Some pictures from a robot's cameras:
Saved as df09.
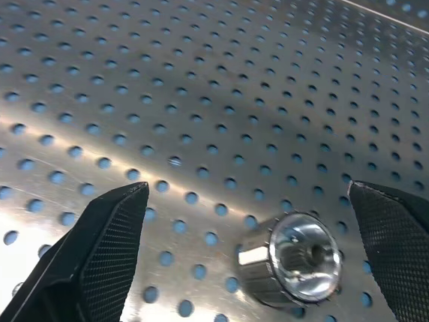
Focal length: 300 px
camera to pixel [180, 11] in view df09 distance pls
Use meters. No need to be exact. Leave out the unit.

0.26

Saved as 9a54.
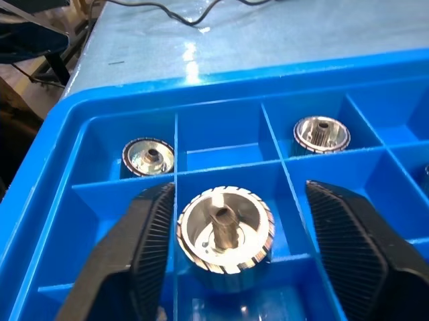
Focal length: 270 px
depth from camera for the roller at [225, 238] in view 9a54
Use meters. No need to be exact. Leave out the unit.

0.11

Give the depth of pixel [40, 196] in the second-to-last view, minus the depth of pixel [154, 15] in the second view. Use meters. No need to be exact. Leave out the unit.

-0.28

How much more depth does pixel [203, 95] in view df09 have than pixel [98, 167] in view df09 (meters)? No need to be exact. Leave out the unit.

0.04

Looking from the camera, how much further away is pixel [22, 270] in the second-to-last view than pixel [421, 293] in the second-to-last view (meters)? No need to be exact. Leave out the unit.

0.07

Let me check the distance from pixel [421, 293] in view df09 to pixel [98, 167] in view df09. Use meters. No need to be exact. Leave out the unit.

0.16

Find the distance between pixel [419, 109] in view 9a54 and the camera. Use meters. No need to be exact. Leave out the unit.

0.18

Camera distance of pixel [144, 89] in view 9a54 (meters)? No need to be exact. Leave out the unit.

0.16

